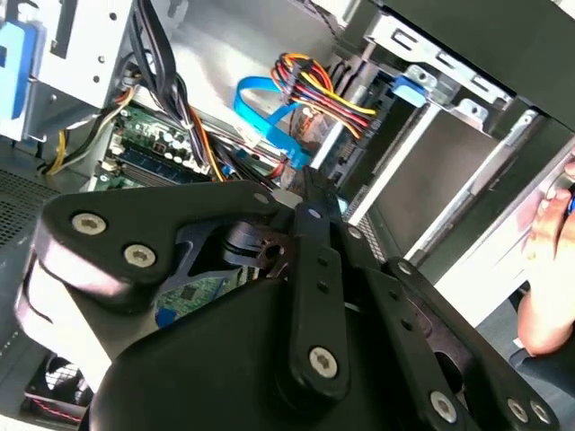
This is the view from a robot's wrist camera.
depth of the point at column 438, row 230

It's about 21.3 cm away.

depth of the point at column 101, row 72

It's about 16.8 cm away.

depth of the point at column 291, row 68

It's about 18.4 cm away.

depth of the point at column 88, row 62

It's about 16.6 cm away.

